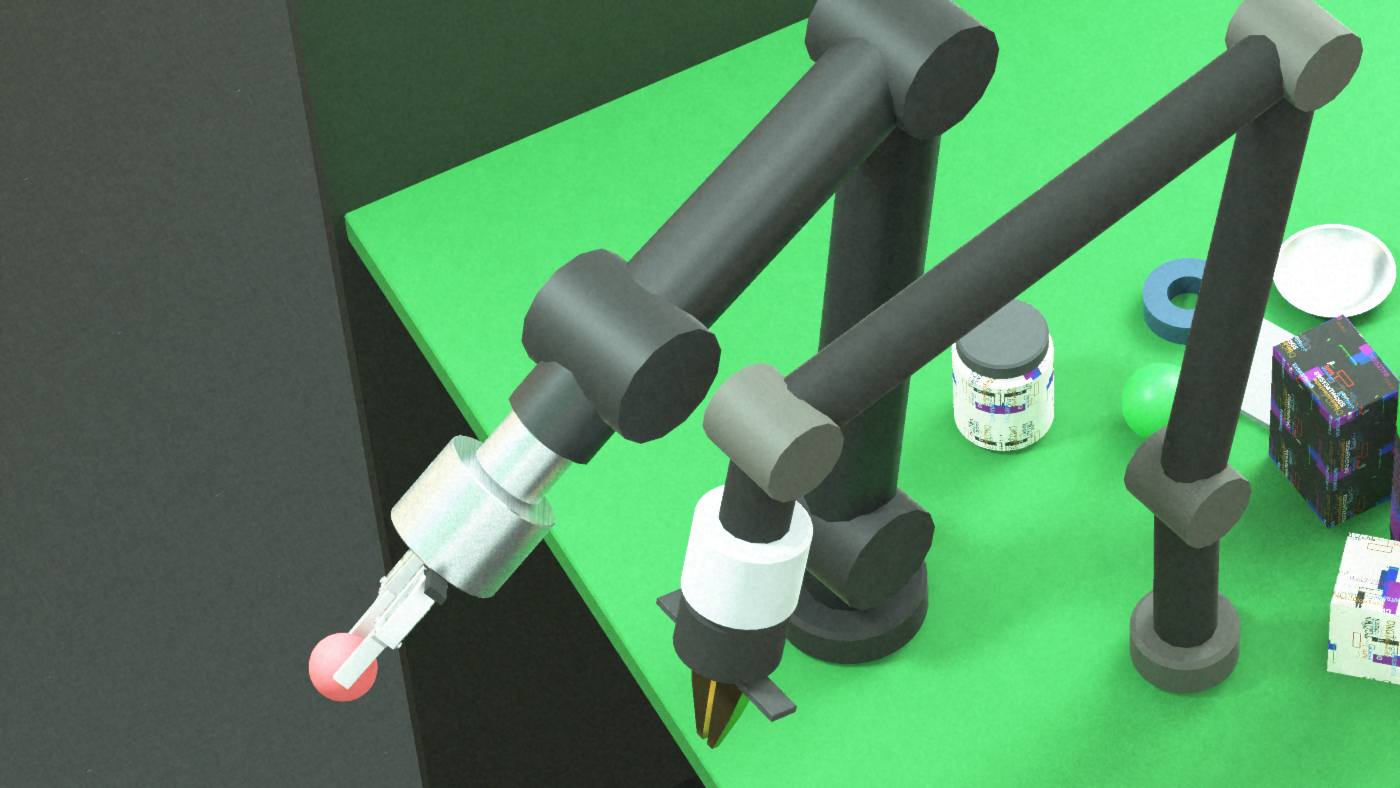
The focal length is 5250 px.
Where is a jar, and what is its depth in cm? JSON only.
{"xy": [1005, 379], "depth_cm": 370.8}
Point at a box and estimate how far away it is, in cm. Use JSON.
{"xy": [1333, 420], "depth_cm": 361.5}
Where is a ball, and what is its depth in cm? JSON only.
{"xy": [331, 664], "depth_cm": 326.6}
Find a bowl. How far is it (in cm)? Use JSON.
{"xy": [1334, 270], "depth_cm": 385.5}
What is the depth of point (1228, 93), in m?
3.210
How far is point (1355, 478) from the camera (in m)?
3.679
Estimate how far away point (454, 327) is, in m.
3.876
